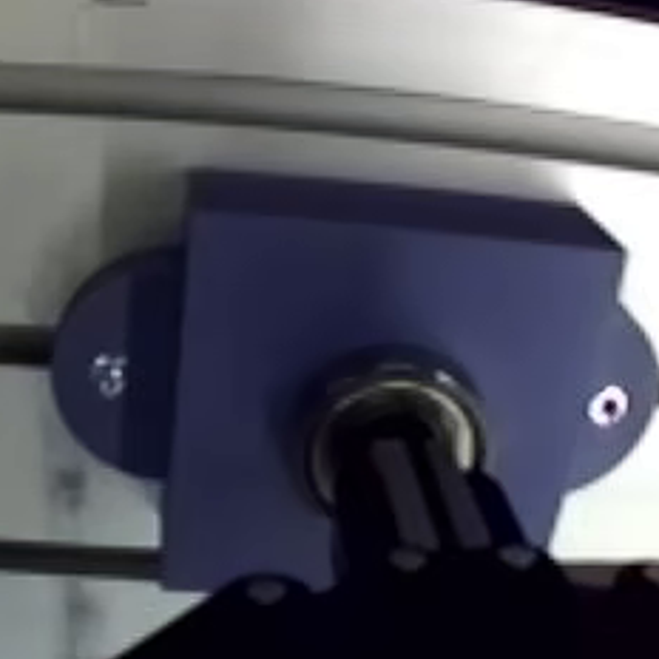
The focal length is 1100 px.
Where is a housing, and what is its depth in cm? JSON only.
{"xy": [384, 259], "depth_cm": 17.5}
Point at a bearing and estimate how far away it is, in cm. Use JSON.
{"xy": [393, 367], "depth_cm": 17.8}
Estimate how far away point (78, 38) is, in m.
0.18
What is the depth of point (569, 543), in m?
0.23
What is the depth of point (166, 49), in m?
0.18
